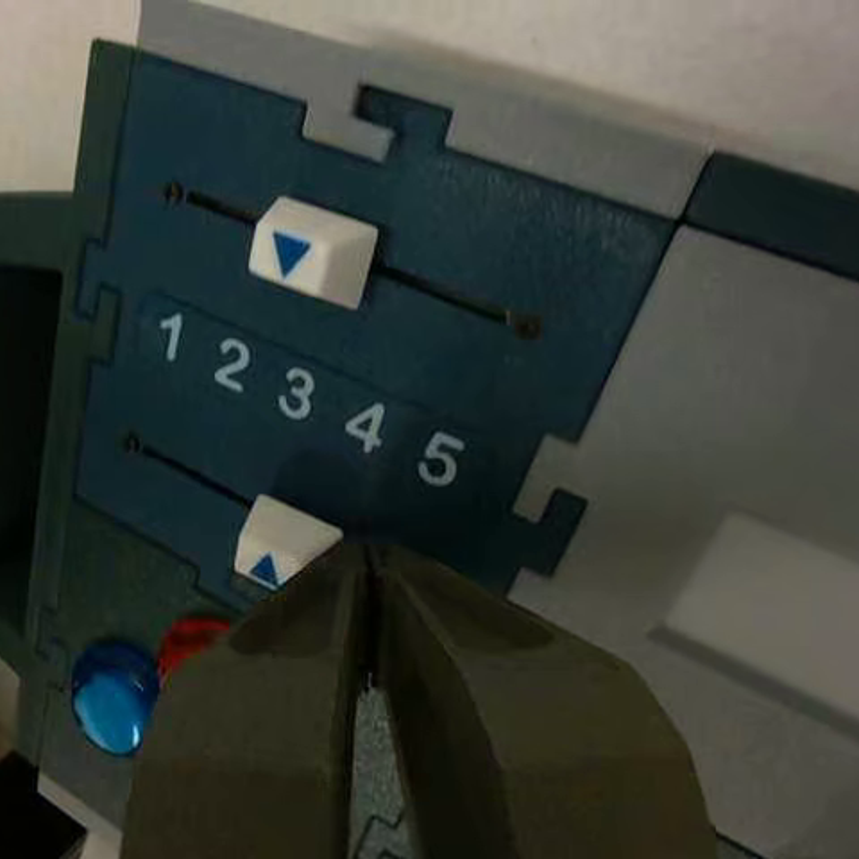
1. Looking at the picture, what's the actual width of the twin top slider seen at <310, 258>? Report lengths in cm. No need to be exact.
approx. 2cm
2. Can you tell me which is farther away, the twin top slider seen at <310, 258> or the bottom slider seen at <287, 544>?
the bottom slider
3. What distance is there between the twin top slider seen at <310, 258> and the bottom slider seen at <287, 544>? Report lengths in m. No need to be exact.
approx. 0.06m
